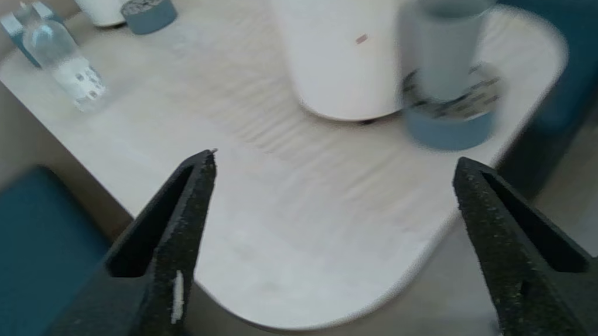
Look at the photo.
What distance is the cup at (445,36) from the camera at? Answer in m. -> 0.397 m or so.
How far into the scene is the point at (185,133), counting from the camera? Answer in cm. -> About 61.8 cm.
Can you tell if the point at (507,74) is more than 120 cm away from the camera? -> no
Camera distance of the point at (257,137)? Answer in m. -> Estimated at 0.574 m.
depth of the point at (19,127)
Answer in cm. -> Depth: 109.0 cm.
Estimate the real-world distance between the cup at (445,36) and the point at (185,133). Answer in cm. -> Straight line: 40.8 cm.
